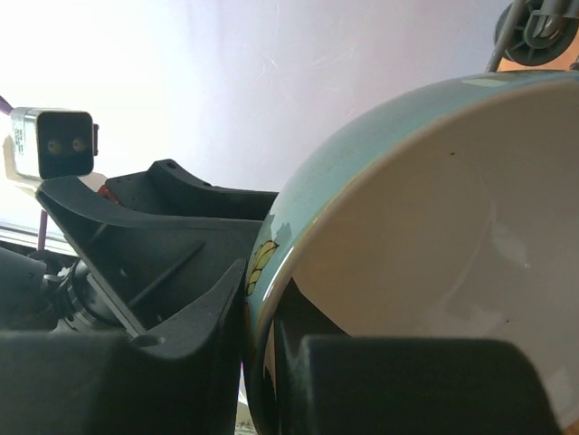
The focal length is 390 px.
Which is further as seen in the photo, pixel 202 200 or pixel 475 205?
pixel 202 200

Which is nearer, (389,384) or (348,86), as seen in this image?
(389,384)

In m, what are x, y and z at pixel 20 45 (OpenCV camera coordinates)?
(-0.399, -0.255, 0.557)

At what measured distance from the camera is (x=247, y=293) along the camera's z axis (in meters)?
0.105

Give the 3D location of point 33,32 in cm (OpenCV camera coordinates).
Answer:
(-36.7, -26.5, 53.8)

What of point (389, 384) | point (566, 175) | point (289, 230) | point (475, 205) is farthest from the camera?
point (475, 205)

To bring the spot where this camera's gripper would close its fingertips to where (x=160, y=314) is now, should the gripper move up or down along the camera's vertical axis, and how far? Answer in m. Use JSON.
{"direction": "down", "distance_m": 0.030}

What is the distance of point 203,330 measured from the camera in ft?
0.259

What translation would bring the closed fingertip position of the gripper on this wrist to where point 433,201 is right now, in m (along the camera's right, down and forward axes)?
(0.072, -0.025, 0.017)

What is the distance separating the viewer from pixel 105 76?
57.1 cm

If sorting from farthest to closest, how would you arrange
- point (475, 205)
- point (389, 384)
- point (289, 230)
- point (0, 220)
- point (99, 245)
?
point (0, 220) → point (99, 245) → point (475, 205) → point (289, 230) → point (389, 384)

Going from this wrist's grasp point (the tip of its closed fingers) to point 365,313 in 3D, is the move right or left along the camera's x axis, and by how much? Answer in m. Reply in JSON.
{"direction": "right", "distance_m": 0.045}

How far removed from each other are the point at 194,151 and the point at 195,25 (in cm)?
20.9

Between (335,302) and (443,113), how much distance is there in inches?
3.81

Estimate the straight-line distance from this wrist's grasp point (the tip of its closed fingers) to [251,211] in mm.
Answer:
109

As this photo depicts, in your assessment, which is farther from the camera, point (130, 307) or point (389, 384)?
point (130, 307)

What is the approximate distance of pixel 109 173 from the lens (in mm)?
717

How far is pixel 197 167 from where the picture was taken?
2.192 feet

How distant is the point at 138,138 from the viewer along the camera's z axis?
0.645 metres

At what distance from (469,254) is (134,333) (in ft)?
0.533

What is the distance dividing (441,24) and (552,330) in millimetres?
388

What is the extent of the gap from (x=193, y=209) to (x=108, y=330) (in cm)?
9.4

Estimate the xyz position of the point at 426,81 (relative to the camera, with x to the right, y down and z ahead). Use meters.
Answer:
(0.172, -0.171, 0.492)

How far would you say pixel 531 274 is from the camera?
171mm

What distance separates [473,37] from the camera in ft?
1.465

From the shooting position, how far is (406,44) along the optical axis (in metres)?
0.466

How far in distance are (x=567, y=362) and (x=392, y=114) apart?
13.8 centimetres
